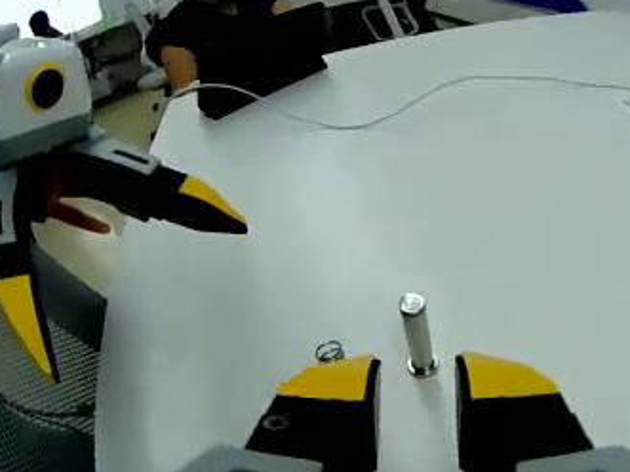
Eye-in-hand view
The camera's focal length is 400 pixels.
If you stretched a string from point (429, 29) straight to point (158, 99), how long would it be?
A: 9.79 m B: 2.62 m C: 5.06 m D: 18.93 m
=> B
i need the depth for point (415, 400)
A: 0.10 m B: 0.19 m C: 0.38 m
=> B
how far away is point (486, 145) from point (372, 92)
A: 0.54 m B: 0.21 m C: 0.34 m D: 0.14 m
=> B
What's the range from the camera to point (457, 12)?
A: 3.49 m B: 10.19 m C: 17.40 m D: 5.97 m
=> A
